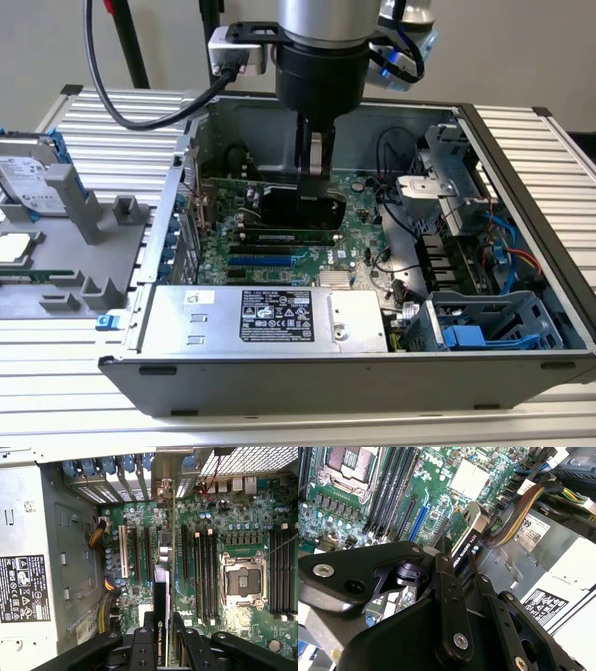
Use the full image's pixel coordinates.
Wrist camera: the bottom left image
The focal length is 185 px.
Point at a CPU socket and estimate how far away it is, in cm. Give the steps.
Location: (242, 582)
Endpoints: (243, 557), (244, 606)
Apparent span = √((244 − 243)² + (606 − 557)²) = 49 px
True span ≈ 8.3 cm
Distance from the camera = focal length × true span / apparent span = 185 × 8.3 / 49 = 31.3 cm
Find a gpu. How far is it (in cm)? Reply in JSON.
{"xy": [162, 587], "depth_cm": 13.3}
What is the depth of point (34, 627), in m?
0.179
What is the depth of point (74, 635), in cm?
21.5
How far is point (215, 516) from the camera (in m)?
0.298
